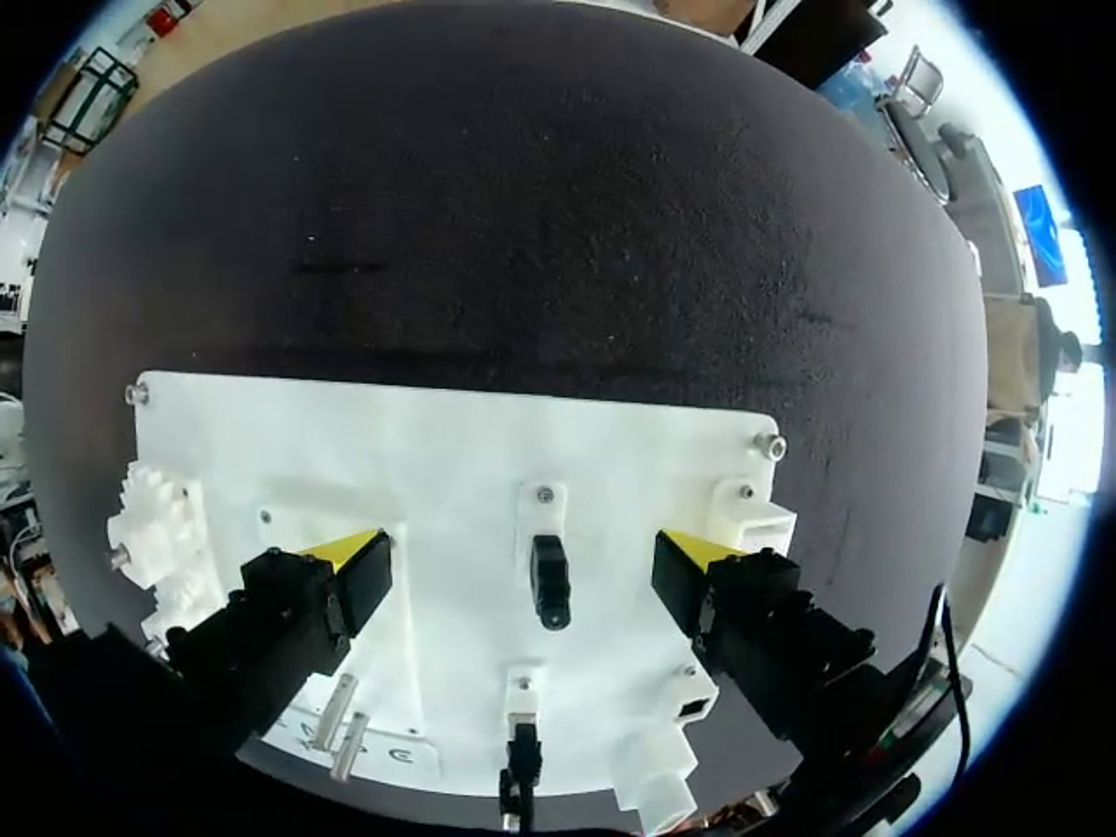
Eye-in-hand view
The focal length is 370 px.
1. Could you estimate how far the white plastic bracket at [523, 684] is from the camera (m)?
0.122
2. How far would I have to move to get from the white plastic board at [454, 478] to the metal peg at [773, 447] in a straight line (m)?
0.114
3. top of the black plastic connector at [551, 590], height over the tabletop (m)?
0.052
